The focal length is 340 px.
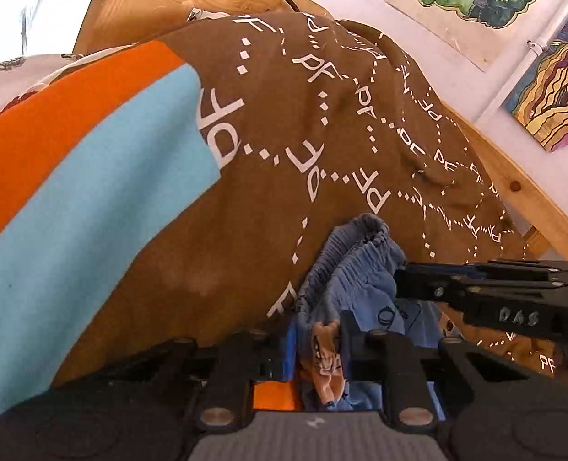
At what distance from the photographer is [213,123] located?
0.121m

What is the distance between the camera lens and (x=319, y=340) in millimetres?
127

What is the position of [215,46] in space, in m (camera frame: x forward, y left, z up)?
(0.127, 0.030, 0.077)

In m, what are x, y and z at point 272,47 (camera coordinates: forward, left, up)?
(0.164, 0.008, 0.098)

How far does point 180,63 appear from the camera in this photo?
0.110 meters

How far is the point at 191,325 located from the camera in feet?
0.383

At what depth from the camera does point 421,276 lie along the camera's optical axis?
196mm

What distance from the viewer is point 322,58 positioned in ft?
0.691

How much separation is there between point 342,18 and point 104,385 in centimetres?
59.2

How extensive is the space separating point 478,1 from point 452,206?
37.9 centimetres

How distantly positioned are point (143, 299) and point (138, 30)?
0.250 metres

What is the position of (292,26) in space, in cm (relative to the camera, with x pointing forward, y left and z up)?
(20.1, -0.3, 13.8)

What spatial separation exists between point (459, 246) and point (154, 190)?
0.288m

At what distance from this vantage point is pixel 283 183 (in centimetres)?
16.1

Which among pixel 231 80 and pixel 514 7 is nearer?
pixel 231 80

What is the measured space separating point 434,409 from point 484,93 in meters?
0.562

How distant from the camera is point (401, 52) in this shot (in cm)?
31.0

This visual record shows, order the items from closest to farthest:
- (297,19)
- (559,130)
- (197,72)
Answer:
1. (197,72)
2. (297,19)
3. (559,130)

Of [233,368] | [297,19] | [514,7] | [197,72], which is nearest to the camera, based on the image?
[233,368]

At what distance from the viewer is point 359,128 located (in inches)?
8.81

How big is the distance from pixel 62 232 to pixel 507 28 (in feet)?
2.042

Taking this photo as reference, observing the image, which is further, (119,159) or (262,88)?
(262,88)

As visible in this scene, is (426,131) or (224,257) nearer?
(224,257)
